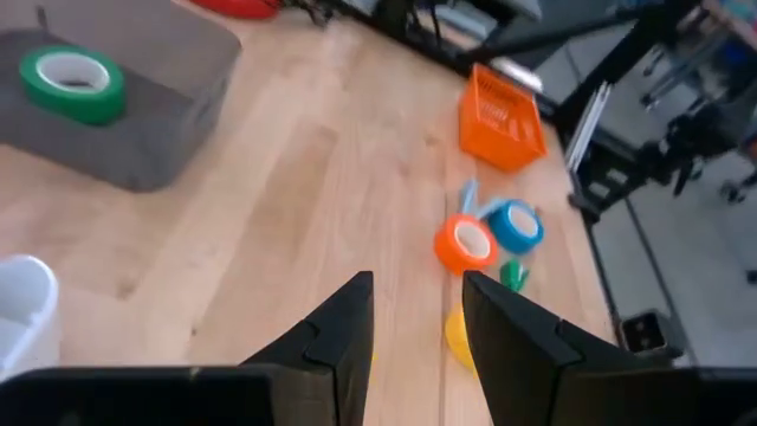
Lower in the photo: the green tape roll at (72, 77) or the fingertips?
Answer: the fingertips
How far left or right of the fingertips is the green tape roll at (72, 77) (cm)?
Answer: left: 25.0cm
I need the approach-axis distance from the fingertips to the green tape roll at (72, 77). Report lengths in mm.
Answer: approx. 215mm
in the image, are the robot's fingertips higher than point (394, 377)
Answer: yes
